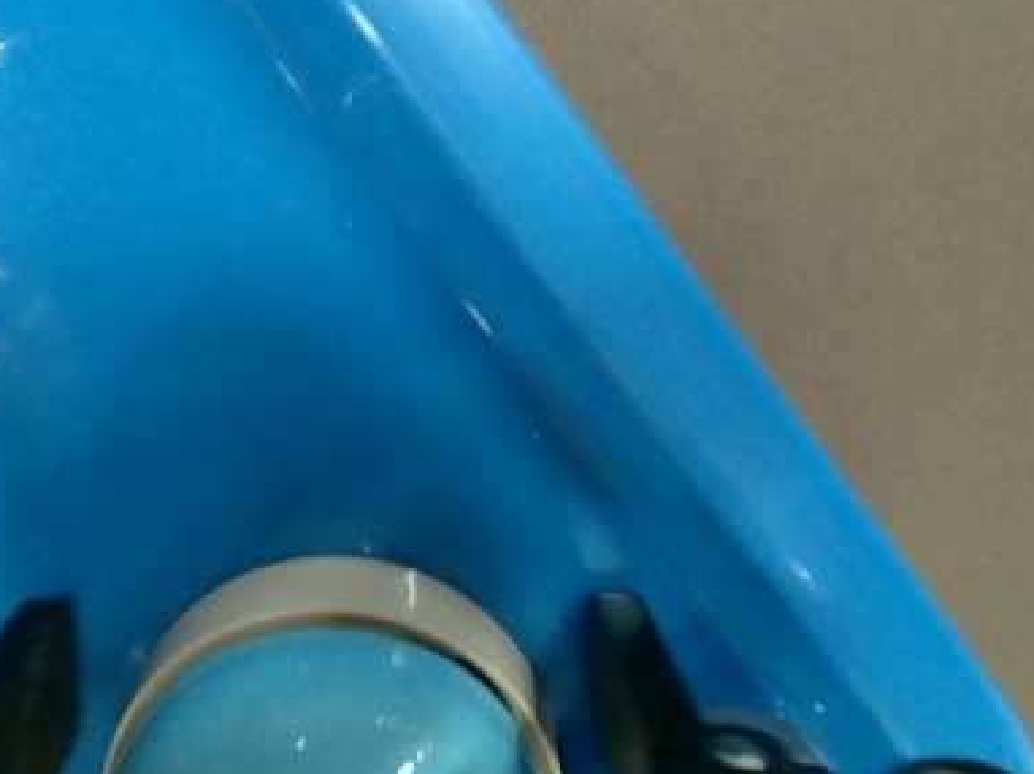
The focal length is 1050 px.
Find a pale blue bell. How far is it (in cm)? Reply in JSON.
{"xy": [336, 756], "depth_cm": 12.0}
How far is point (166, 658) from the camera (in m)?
0.133
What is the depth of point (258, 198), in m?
0.140
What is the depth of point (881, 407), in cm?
14.6
